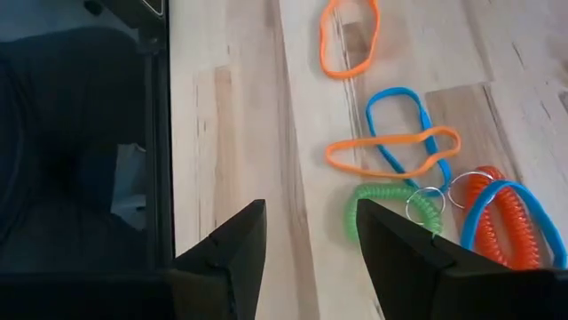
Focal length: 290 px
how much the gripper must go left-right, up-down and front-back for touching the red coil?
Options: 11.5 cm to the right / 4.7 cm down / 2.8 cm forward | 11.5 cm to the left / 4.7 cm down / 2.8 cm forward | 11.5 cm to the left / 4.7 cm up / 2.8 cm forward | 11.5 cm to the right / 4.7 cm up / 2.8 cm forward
11.5 cm to the right / 4.7 cm down / 2.8 cm forward
